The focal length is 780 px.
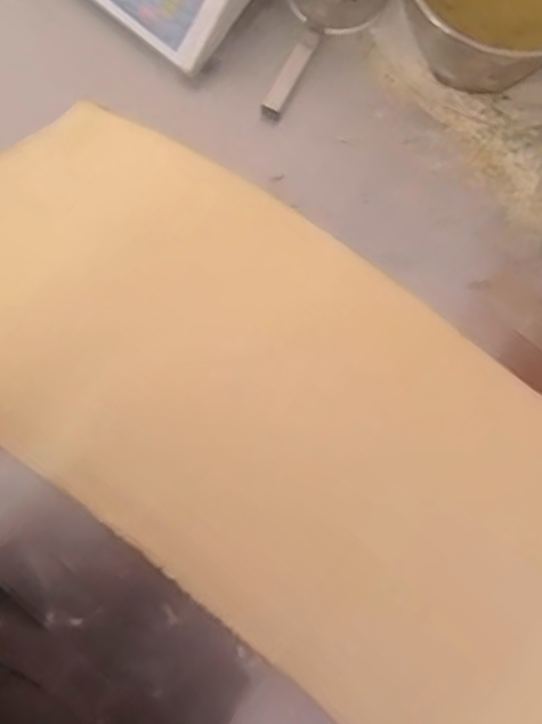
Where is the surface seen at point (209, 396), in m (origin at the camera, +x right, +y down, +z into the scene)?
(-0.057, 0.028, 0.742)

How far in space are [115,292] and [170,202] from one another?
102mm

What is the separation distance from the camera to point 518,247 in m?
0.741

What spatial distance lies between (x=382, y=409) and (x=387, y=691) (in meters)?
0.228

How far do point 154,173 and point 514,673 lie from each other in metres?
0.534

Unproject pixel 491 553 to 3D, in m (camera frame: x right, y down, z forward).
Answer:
(0.191, 0.160, 0.721)

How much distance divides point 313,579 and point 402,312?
251mm

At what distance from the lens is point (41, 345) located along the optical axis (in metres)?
0.746

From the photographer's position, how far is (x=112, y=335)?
75.1cm

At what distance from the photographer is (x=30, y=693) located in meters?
0.533

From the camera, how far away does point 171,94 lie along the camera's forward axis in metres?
0.767

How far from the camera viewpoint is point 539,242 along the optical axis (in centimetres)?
74.1

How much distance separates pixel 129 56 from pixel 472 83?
0.347m

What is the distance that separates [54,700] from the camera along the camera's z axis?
545 mm

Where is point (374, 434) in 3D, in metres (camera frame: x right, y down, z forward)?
(0.096, 0.063, 0.755)

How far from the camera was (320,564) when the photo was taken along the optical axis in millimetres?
742

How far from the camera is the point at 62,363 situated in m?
0.744

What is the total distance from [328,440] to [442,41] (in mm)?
391
